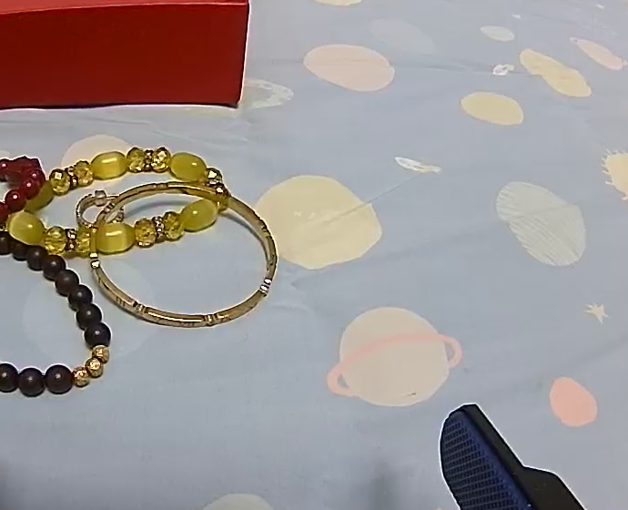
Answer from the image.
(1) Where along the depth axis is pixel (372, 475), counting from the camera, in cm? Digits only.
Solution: 14.6
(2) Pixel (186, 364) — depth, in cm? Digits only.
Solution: 15.9
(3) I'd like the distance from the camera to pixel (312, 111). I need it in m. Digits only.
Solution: 0.253
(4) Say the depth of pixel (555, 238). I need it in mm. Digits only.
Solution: 226
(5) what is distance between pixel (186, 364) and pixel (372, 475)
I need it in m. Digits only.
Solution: 0.062
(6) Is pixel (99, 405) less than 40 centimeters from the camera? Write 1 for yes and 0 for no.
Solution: 1
